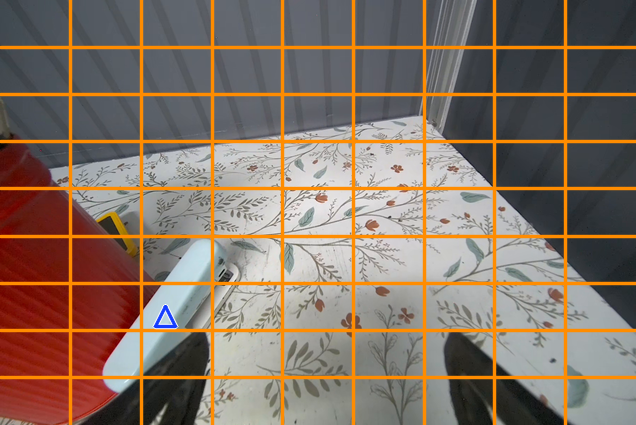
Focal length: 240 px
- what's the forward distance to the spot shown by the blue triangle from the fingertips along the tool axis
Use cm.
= 5.7
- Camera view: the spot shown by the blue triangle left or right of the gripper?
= left
